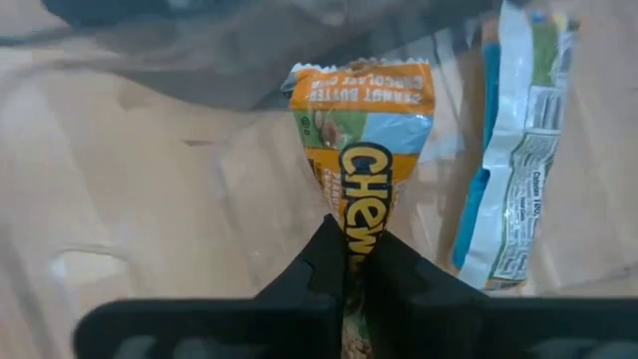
Operator: How far ahead of your fingertips is the blue-and-white wrapped bar at x=508, y=150, counting only the way the gripper faces? Tell me briefly.
Robot: Roughly 39mm ahead of the tips.
Operator: Estimate the distance between the camera and the wrapped granola bar at x=361, y=130. Answer in a sentence.
Robot: I'd estimate 69mm.
Operator: How should I move — left/right, up/down — so the gripper aims at the blue-and-white wrapped bar at x=508, y=150? Answer in a sentence.
Robot: The offset is 72mm to the right and 18mm up.
